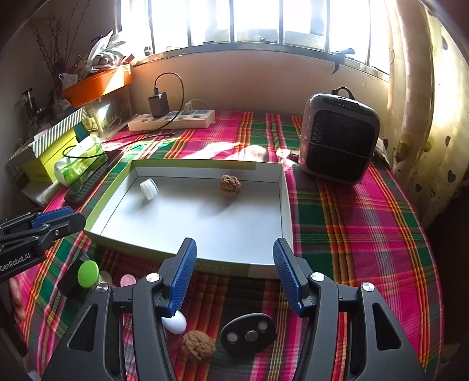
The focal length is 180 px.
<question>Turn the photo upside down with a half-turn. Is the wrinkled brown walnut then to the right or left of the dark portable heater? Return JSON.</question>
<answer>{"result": "right"}</answer>
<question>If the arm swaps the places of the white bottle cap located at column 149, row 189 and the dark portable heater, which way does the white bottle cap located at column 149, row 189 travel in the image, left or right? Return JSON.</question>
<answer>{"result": "right"}</answer>
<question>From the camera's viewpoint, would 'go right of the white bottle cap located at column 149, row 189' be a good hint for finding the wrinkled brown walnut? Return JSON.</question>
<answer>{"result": "yes"}</answer>
